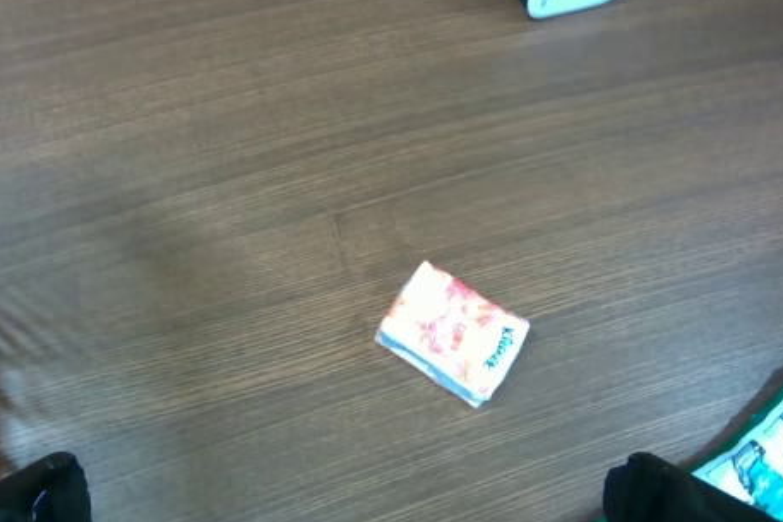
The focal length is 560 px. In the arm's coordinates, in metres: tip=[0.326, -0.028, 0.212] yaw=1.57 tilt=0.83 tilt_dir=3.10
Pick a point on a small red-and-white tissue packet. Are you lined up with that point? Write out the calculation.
Small red-and-white tissue packet: pixel (448, 329)
Going straight down, the gripper lands at: (334, 495)
Error right in the picture ≈ 0.062 m
Error up in the picture ≈ 0.089 m
Picture right, in the arm's axes = (cos(yaw), sin(yaw)) = (cos(1.57), sin(1.57)) = (0.001, 1.000)
Picture up, in the arm's axes = (-sin(yaw), cos(yaw)) = (-1.000, 0.001)
Move = error right * picture right + error up * picture up = 0.062 * (0.001, 1.000) + 0.089 * (-1.000, 0.001) = (-0.089, 0.062) m
Target = tip + move = (0.326, -0.028) + (-0.089, 0.062) = (0.237, 0.034) m
Distance to move = sqrt((-0.089)^2 + 0.062^2) = 0.108 m
Lined up (within 0.02 m)? 0.108 >= 0.02, so no
